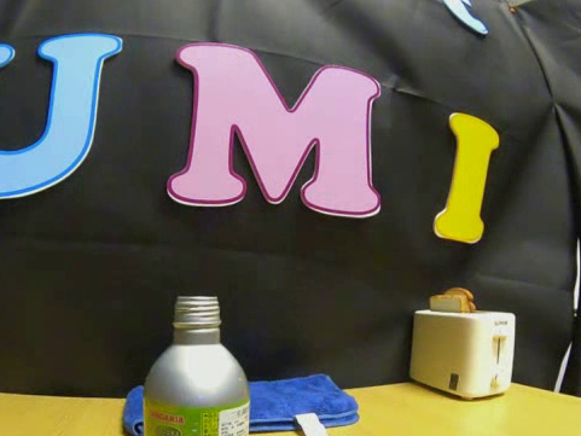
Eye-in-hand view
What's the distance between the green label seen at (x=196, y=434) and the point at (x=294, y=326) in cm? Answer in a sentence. Measured point to point, the green label seen at (x=196, y=434) and the point at (x=294, y=326) are 45.2 centimeters apart.
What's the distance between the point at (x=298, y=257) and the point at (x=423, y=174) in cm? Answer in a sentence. Measured point to point, the point at (x=298, y=257) and the point at (x=423, y=174) are 33.9 centimeters apart.
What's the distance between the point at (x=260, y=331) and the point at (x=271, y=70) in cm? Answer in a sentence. Measured point to point, the point at (x=260, y=331) and the point at (x=271, y=70) are 49.4 centimeters apart.
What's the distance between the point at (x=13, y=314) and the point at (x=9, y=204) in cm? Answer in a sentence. Measured point to point, the point at (x=13, y=314) and the point at (x=9, y=204) are 19.3 centimeters apart.
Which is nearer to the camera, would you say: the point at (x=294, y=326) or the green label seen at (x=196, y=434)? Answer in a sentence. For the point at (x=294, y=326) versus the green label seen at (x=196, y=434), closer to the camera is the green label seen at (x=196, y=434).
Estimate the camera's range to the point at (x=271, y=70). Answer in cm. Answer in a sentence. From the lens, the point at (x=271, y=70) is about 62.6 centimeters away.
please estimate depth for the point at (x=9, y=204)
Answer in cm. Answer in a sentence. The point at (x=9, y=204) is at a depth of 46.6 centimeters.
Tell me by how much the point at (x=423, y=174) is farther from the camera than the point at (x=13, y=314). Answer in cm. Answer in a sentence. Depth-wise, the point at (x=423, y=174) exceeds the point at (x=13, y=314) by 30.4 centimeters.
